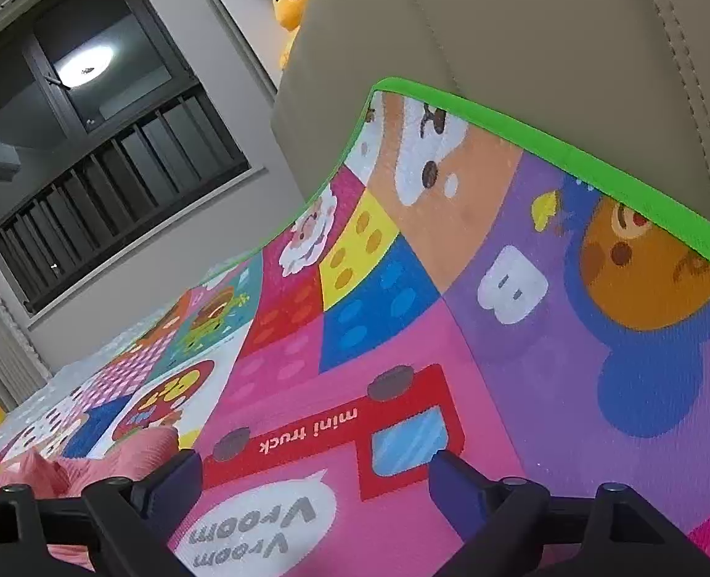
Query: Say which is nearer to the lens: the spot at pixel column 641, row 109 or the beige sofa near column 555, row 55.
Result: the spot at pixel column 641, row 109
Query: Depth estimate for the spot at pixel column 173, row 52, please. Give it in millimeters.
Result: 1954 millimeters
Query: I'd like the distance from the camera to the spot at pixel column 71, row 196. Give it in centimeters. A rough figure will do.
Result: 200 centimeters
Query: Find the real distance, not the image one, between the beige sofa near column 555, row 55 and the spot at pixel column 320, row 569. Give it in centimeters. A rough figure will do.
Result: 25 centimeters
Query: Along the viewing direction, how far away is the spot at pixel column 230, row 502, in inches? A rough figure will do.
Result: 8 inches
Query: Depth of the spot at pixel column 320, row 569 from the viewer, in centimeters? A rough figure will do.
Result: 14 centimeters
